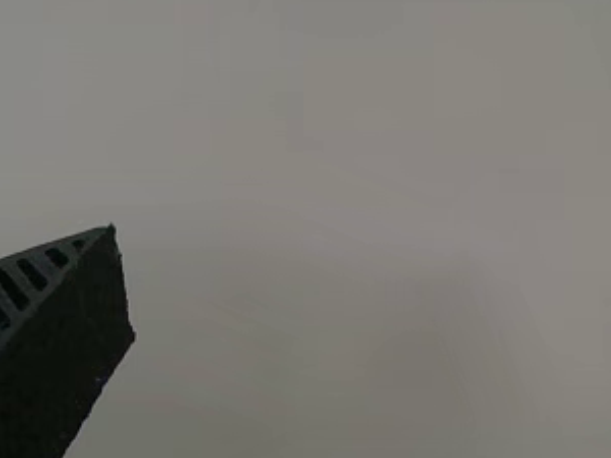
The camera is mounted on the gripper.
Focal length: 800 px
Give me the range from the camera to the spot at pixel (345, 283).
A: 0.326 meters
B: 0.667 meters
A
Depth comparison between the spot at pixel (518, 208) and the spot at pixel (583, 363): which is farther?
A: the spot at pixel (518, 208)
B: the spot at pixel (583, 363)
A
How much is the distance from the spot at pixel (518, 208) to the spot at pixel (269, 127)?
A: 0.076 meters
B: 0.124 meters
B
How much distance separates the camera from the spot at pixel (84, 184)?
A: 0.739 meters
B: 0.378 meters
B
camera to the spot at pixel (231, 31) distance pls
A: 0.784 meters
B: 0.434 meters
B
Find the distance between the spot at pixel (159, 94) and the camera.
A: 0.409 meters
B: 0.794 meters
A
